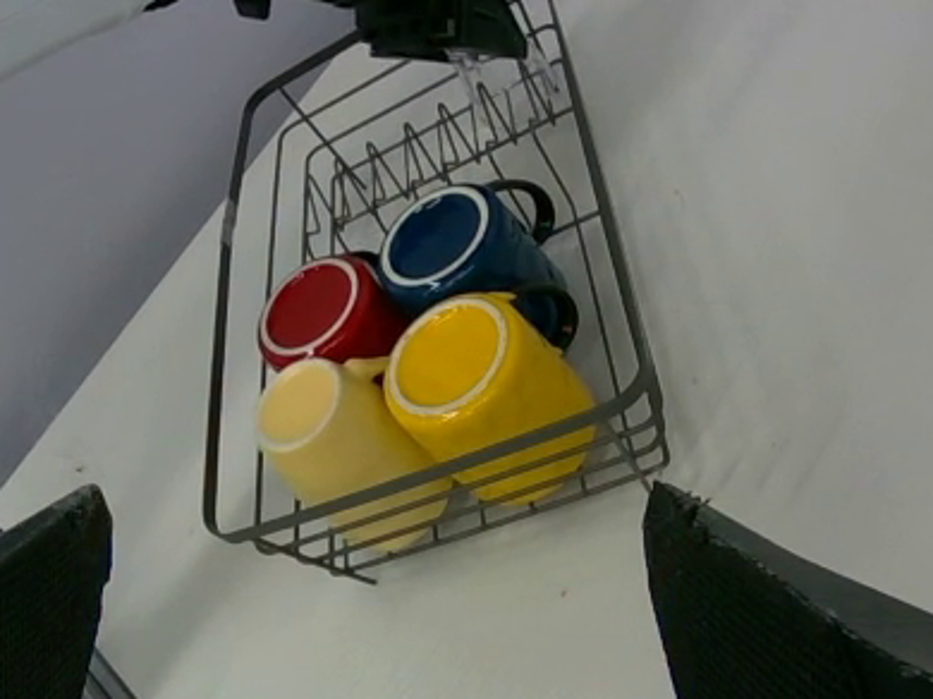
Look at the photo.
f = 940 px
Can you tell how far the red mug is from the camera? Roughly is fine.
54 cm

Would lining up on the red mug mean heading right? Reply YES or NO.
NO

